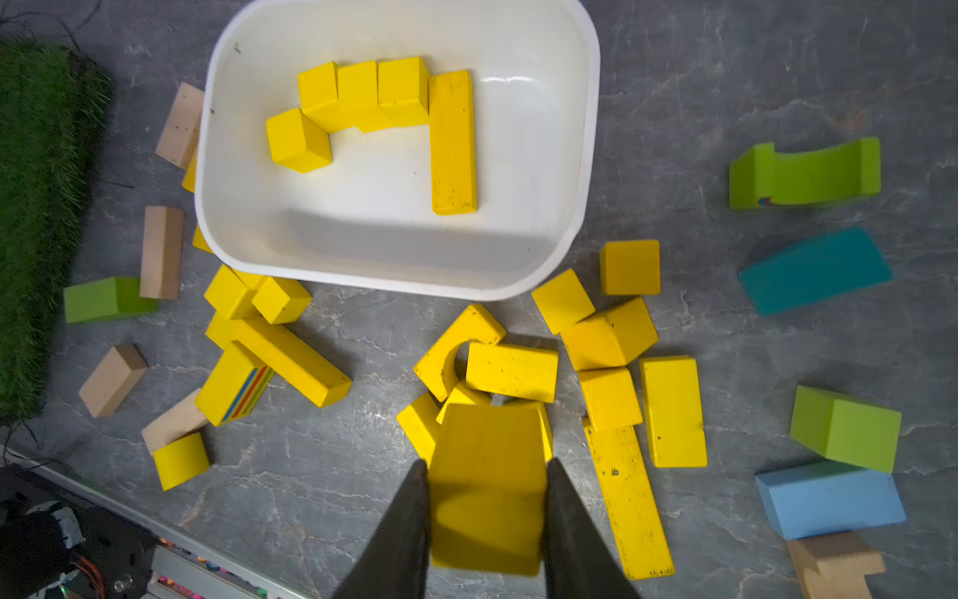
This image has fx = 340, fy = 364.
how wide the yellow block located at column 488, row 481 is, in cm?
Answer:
2.9 cm.
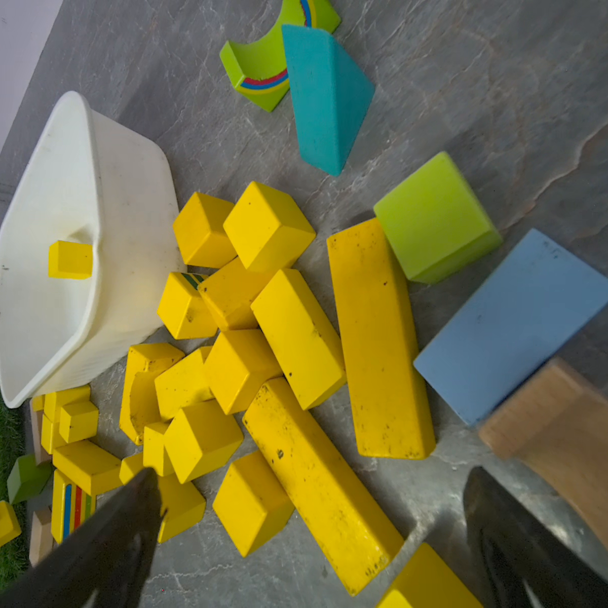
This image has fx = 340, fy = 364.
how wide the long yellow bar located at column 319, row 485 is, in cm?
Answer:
3.2 cm.
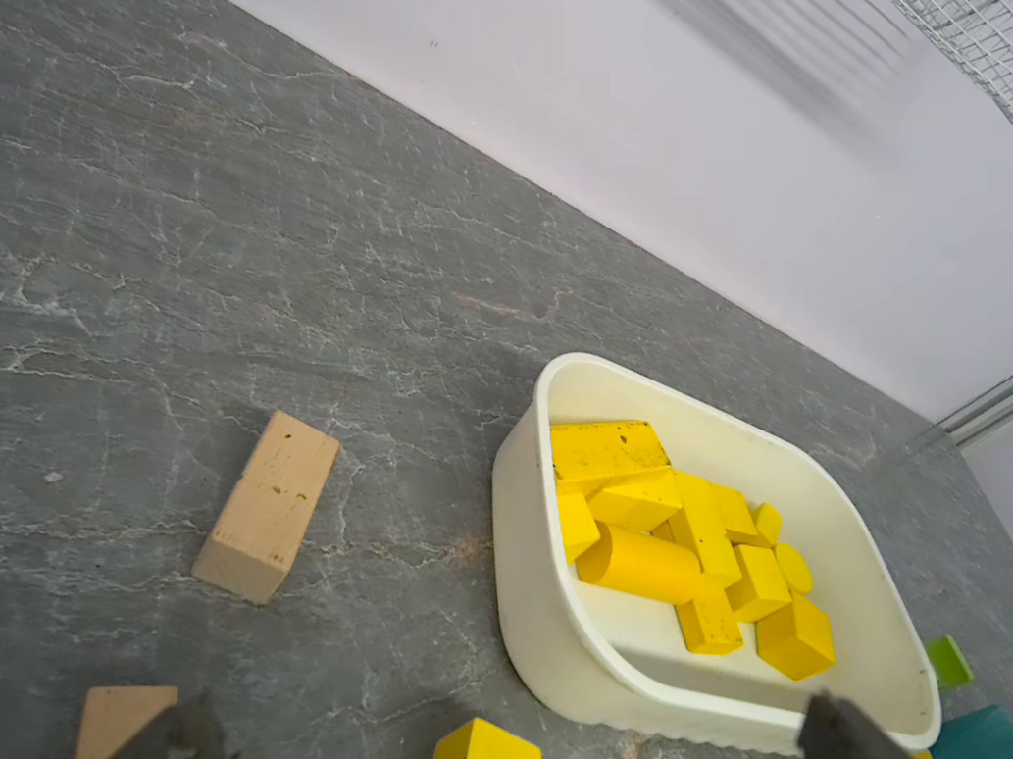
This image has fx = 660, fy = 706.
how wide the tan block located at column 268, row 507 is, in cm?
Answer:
3.0 cm.
